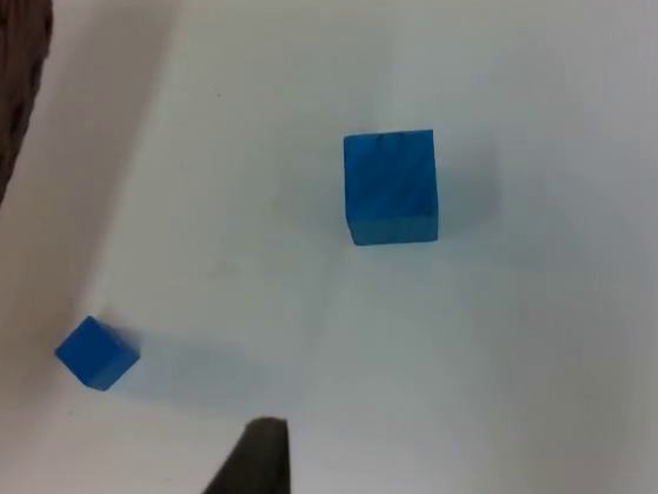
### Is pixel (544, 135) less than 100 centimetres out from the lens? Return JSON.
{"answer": true}

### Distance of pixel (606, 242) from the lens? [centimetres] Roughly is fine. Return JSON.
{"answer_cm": 41}

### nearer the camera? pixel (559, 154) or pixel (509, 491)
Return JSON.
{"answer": "pixel (509, 491)"}

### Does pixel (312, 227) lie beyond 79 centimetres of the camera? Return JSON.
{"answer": false}

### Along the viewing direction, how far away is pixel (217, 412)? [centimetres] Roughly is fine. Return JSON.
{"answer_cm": 41}

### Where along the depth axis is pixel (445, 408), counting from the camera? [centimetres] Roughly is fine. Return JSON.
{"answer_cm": 39}

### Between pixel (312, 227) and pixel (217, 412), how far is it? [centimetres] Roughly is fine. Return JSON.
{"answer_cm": 12}

